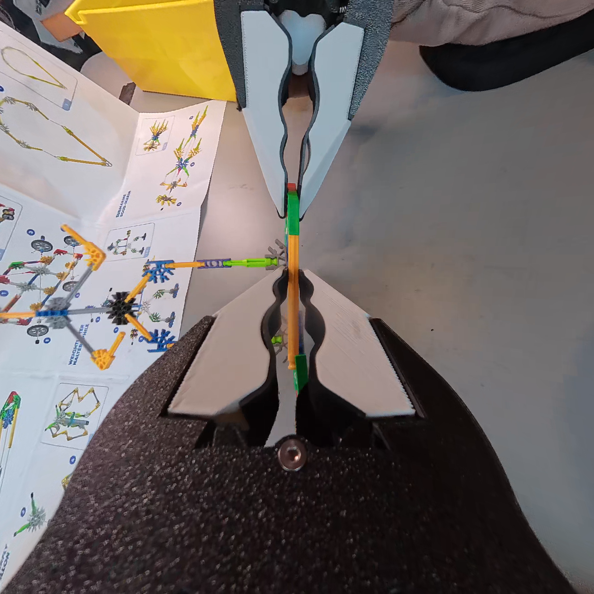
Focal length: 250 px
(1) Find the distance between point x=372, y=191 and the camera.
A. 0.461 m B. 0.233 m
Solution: B
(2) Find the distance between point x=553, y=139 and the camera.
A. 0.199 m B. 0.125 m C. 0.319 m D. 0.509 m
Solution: A
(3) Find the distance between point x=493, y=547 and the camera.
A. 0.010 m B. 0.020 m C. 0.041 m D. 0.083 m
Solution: C
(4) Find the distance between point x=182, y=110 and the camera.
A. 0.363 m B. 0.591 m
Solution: A
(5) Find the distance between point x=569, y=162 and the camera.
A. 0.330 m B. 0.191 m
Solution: B
